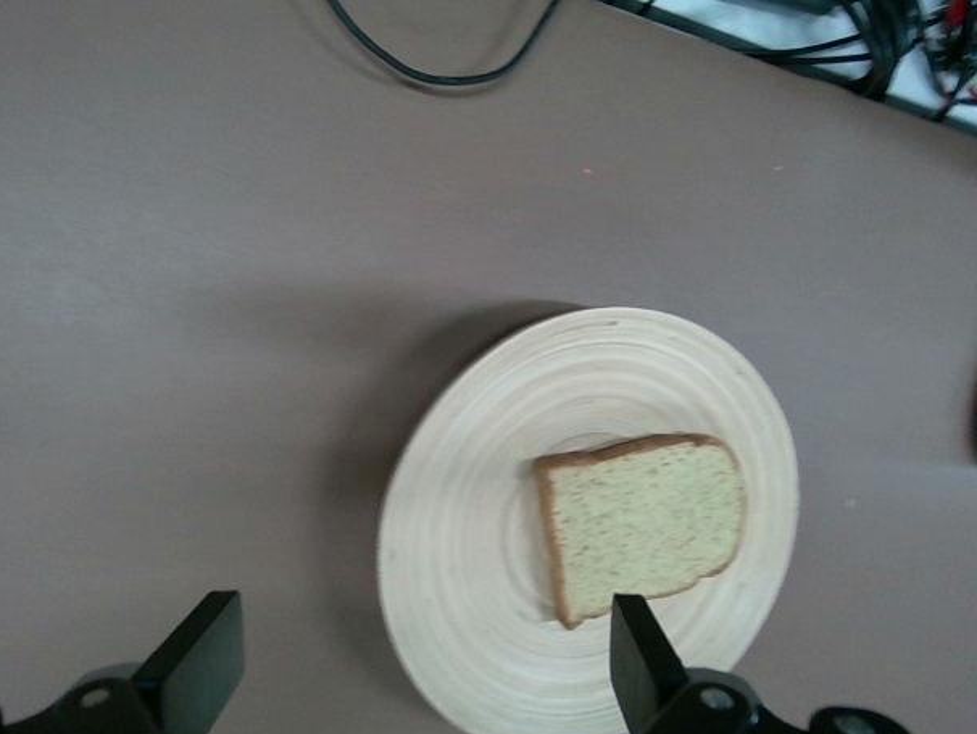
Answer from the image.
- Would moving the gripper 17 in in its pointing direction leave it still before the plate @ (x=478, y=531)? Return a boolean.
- false
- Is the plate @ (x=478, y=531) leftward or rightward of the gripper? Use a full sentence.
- To grasp the plate @ (x=478, y=531), the jaws have to slide right.
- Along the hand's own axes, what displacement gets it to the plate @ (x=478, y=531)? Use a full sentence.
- Measured from the fingertips in the tool frame, the plate @ (x=478, y=531) lies 0.7 in to the right, 1.9 in down and 9.4 in forward.
